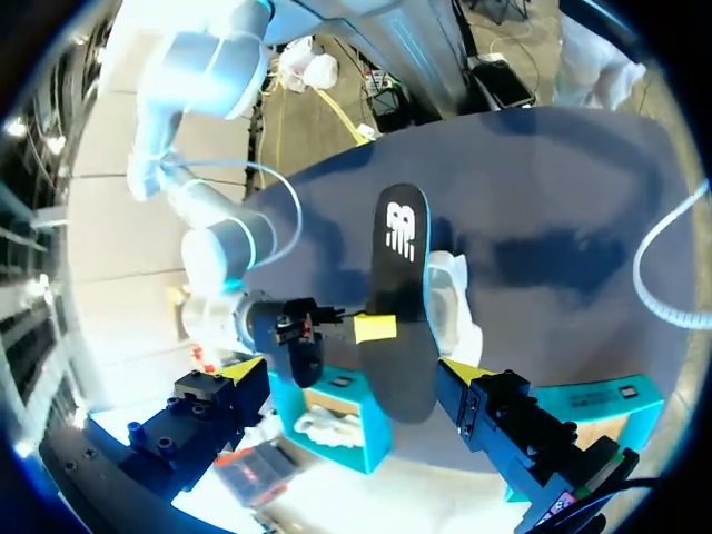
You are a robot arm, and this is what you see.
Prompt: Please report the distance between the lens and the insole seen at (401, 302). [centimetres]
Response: approximately 22.0 centimetres

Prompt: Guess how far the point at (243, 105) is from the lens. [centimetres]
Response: approximately 23.9 centimetres

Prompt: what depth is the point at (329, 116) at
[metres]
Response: approximately 1.565 metres

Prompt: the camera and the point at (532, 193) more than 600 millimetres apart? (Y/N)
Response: N

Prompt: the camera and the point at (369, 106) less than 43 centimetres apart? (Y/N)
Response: N

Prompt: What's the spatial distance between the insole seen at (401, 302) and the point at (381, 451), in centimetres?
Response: approximately 61.1 centimetres

